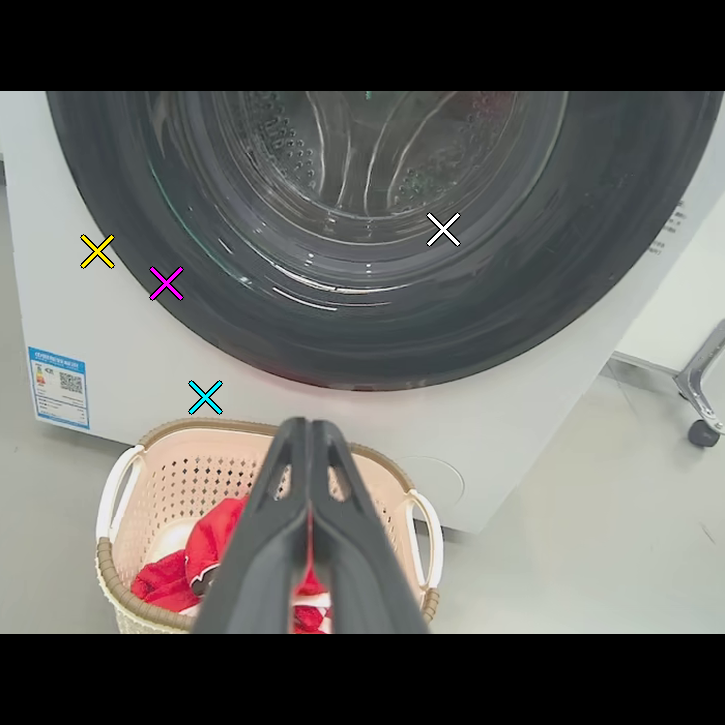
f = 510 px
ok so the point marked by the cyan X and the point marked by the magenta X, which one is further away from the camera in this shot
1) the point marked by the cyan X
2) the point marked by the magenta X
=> 1)
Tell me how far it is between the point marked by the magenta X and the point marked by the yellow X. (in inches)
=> 3 inches
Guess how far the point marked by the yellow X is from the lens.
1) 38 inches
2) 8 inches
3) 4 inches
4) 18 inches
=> 4)
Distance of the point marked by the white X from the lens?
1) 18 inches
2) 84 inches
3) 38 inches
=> 1)
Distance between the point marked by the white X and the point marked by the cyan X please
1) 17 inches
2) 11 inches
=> 2)
